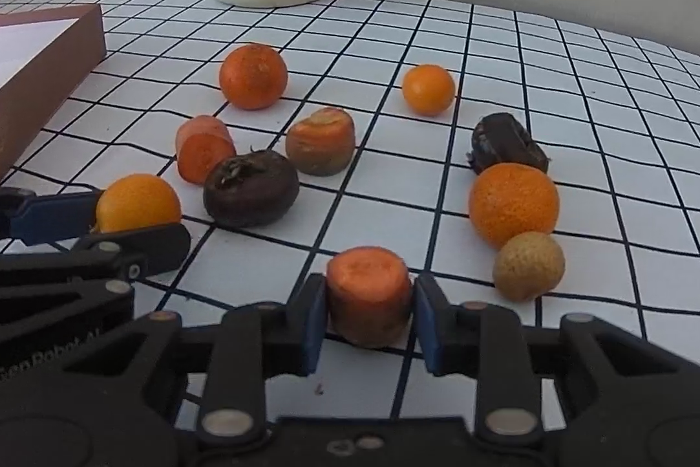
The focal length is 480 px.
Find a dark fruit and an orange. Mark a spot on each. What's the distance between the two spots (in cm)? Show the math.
Dark fruit: pixel (252, 188), depth ~ 19.4 cm
Orange: pixel (514, 200), depth ~ 18.5 cm
Difference across the image ~ 10.5 cm
Depth difference = 19.4 - 18.5 = 0.9 cm
Straight-line distance = sqrt(difference across the image**2 + depth difference**2) = sqrt(10.5**2 + 0.9**2) = 10.5 cm
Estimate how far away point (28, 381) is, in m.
0.055
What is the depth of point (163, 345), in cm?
7.6
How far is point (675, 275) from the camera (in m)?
0.189
